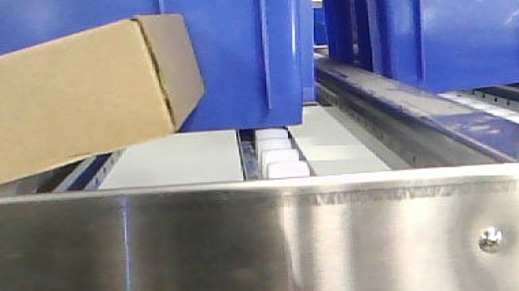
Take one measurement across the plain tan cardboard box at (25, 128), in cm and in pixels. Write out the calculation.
Actual size ≈ 4.9 cm
Opposite edges: (5, 56), (38, 172)
Apparent size = sqrt((38 - 5)^2 + (172 - 56)^2) = 121 px
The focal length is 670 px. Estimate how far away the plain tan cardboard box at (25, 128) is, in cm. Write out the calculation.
Depth = focal length * actual size / apparent size = 670 * 4.9 / 121 = 27.1 cm
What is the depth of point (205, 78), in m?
0.448
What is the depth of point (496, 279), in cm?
23.1
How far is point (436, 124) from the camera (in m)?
0.361
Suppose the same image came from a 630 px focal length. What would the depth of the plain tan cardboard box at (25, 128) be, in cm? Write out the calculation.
Depth = focal length * actual size / apparent size = 630 * 4.9 / 121 = 25.5 cm
